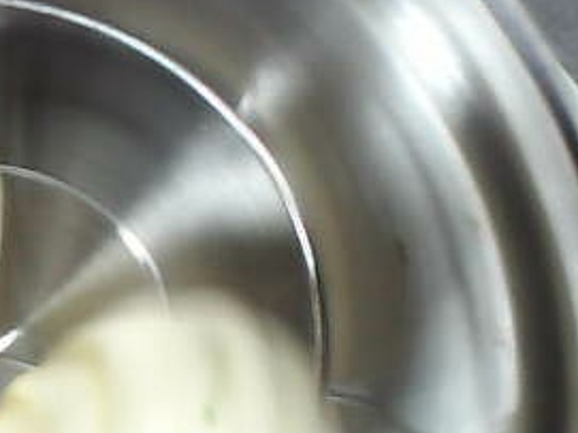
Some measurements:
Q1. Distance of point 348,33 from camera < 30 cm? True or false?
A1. True

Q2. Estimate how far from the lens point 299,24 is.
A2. Approximately 14.3 cm

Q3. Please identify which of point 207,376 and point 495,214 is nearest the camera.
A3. Point 207,376

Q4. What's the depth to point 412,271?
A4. Approximately 16.0 cm

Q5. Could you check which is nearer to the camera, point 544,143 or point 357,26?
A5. Point 357,26

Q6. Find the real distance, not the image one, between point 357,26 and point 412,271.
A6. Approximately 4.2 cm

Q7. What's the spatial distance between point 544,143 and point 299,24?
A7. Approximately 6.5 cm

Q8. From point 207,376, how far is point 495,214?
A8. Approximately 8.9 cm

